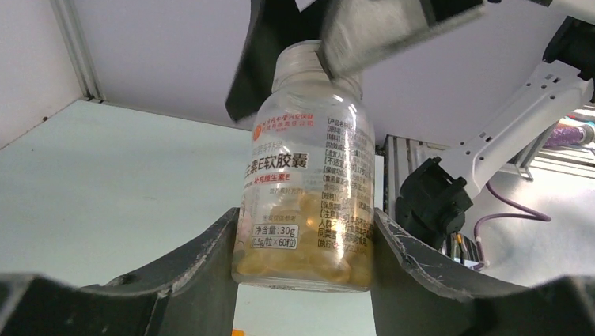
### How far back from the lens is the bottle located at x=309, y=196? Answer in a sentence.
It's about 4.4 inches away.

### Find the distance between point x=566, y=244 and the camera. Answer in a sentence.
Point x=566, y=244 sits about 22.2 inches away.

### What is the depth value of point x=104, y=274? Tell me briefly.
Estimated at 18.2 inches.

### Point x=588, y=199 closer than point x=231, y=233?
no

